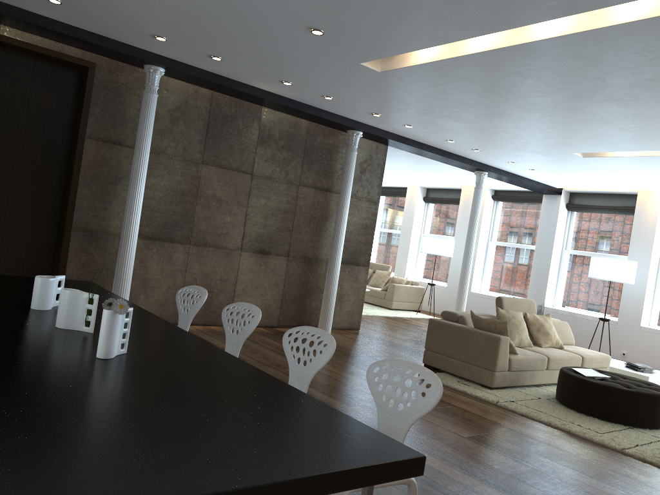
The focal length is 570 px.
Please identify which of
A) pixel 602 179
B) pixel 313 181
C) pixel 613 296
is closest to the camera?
pixel 313 181

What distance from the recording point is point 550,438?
4.61 meters

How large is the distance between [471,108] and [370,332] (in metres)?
3.95

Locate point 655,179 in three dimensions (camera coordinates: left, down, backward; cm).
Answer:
(-499, -104, -877)

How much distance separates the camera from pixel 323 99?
6961 millimetres

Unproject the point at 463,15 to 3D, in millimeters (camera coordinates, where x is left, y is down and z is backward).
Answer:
(-925, -1615, -3973)

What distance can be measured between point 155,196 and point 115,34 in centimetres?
184

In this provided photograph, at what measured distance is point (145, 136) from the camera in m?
6.24

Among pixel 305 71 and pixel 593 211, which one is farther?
pixel 593 211

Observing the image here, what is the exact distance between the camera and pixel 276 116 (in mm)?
7578

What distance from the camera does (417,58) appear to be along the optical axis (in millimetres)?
5161

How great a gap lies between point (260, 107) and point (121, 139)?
1.87 m

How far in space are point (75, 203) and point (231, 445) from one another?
535cm

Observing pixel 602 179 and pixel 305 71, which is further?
pixel 602 179

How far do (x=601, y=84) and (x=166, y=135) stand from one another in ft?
15.1

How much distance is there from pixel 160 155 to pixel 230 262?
1.61 metres

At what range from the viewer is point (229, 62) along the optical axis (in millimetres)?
6005

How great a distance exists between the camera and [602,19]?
3.84 metres

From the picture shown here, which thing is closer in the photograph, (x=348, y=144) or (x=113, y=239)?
(x=113, y=239)

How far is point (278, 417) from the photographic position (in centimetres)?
180

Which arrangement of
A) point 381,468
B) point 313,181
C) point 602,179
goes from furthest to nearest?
point 602,179 > point 313,181 > point 381,468

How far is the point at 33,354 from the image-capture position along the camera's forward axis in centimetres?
208

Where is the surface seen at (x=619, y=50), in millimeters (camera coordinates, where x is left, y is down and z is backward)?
(-2110, -1434, -4163)
